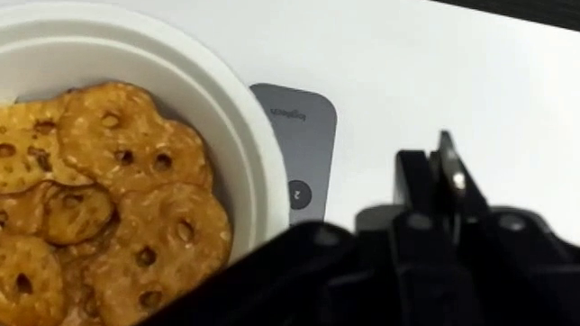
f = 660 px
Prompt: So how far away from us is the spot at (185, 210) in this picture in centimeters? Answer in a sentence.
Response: Measured from the camera, the spot at (185, 210) is 24.7 centimeters away.

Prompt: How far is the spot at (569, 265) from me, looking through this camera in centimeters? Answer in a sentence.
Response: In this image, the depth of the spot at (569, 265) is roughly 10.8 centimeters.

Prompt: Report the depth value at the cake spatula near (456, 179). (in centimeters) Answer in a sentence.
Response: Looking through the camera, the cake spatula near (456, 179) is about 14.7 centimeters away.

